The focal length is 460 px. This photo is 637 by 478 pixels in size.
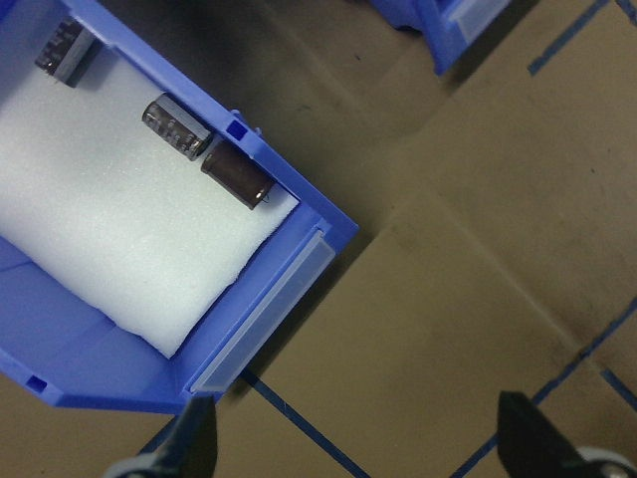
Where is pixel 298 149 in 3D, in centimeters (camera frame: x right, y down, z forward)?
(-2.1, -7.7, 40.2)

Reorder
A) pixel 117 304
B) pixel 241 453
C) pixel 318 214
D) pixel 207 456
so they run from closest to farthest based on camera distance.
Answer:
1. pixel 207 456
2. pixel 318 214
3. pixel 117 304
4. pixel 241 453

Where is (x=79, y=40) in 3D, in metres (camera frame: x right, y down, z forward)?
(-0.172, -0.140, 0.324)

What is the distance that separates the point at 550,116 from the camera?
1.358ft

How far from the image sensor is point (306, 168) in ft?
1.33

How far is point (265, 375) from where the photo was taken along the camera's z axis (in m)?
0.42

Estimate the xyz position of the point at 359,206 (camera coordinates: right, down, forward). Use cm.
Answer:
(3.3, -2.8, 41.2)

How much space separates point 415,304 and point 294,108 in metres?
0.21

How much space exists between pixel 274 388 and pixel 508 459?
31.7 centimetres

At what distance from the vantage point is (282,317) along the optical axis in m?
0.35

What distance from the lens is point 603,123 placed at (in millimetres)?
418

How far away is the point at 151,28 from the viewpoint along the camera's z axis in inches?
15.00

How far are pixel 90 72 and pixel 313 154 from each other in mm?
185

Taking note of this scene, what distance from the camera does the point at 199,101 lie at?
9.91 inches

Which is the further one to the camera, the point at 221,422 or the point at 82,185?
the point at 221,422

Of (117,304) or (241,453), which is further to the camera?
(241,453)

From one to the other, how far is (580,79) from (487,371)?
28.2 centimetres

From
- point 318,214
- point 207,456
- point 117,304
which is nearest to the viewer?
point 207,456

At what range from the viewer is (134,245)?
0.38m

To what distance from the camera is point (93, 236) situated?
372 mm

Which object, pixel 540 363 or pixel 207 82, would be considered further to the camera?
pixel 540 363

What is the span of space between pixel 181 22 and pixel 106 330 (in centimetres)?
25.9

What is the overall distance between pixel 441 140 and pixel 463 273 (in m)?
0.12
